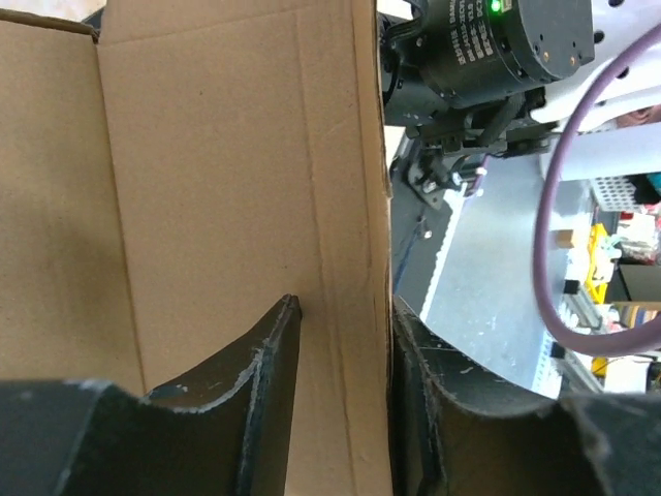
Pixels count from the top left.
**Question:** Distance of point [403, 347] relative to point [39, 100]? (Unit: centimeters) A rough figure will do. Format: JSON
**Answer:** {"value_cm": 16}

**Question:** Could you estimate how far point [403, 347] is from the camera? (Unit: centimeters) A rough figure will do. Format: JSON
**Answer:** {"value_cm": 10}

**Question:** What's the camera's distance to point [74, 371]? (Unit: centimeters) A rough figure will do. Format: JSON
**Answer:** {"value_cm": 18}

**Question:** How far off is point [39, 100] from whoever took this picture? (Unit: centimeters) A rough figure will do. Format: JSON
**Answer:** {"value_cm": 16}

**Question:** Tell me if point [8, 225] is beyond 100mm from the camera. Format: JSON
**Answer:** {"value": true}

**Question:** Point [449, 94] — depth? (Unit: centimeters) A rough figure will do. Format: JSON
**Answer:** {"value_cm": 21}

